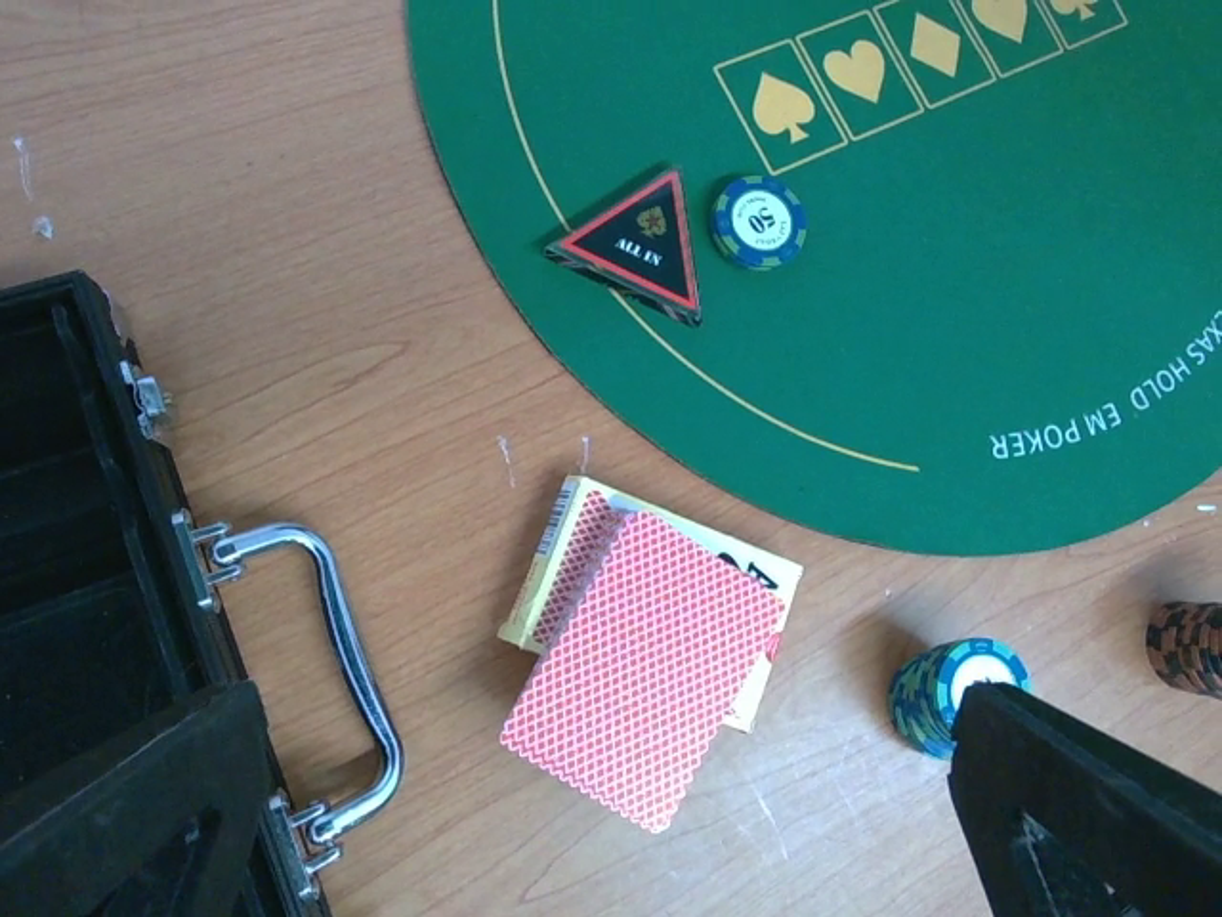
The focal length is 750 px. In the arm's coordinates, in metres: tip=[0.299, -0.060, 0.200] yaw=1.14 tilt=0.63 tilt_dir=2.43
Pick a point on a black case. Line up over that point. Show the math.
Black case: at (121, 658)
Where the gripper would land: (512, 639)
Offset right in the image: about -0.129 m
Offset up in the image: about -0.005 m
Image right, in the arm's axes = (cos(yaw), sin(yaw)) = (cos(1.14), sin(1.14)) = (0.418, 0.909)
Image up, in the arm's axes = (-sin(yaw), cos(yaw)) = (-0.909, 0.418)
Move = offset right * image right + offset up * image up = -0.129 * (0.418, 0.909) + (-0.005) * (-0.909, 0.418) = (-0.049, -0.119) m
Target = tip + move = (0.299, -0.060) + (-0.049, -0.119) = (0.250, -0.179) m
Distance to move = sqrt((-0.049)^2 + (-0.119)^2) = 0.129 m
Lined up already (within 0.02 m)? 0.129 >= 0.02, so no
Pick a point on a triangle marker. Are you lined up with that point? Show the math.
Triangle marker: at (634, 247)
Where the gripper would land: (512, 639)
Offset right in the image: about 0.046 m
Offset up in the image: about 0.152 m
Image right, in the arm's axes = (cos(yaw), sin(yaw)) = (cos(1.14), sin(1.14)) = (0.418, 0.909)
Image up, in the arm's axes = (-sin(yaw), cos(yaw)) = (-0.909, 0.418)
Move = offset right * image right + offset up * image up = 0.046 * (0.418, 0.909) + 0.152 * (-0.909, 0.418) = (-0.119, 0.105) m
Target = tip + move = (0.299, -0.060) + (-0.119, 0.105) = (0.180, 0.045) m
Distance to move = sqrt((-0.119)^2 + 0.105^2) = 0.159 m
Lined up (within 0.02 m)? 0.159 >= 0.02, so no
